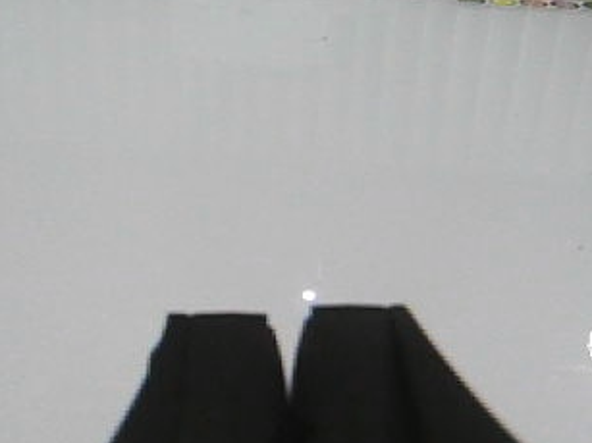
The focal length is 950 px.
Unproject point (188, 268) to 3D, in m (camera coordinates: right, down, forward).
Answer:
(-0.053, 0.023, 0.469)

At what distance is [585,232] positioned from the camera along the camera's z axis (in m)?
0.53

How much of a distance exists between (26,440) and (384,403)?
301 mm

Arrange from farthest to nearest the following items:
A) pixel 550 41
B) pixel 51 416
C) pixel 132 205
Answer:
pixel 550 41, pixel 132 205, pixel 51 416

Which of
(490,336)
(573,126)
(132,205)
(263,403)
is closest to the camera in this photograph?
(263,403)

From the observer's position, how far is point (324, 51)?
0.74m

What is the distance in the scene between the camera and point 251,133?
23.68 inches

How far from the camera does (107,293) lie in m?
0.45

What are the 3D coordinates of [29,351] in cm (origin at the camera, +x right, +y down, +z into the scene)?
(-11.3, 5.5, 40.9)

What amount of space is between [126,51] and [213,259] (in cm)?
29.2

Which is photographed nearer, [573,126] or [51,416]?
[51,416]

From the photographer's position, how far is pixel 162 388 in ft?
0.32

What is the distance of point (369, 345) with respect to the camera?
10.3 centimetres

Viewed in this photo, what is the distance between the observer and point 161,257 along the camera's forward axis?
476 mm

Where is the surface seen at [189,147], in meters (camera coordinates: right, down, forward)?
(-0.065, -0.046, 0.580)

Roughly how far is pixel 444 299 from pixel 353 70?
28.6cm

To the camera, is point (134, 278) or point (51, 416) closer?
point (51, 416)

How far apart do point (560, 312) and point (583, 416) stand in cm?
7.0

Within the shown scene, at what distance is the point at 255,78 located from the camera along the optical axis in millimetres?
683

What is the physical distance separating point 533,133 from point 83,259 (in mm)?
314

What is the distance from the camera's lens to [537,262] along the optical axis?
49.6cm

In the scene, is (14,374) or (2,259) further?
(2,259)

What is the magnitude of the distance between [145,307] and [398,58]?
0.36 metres
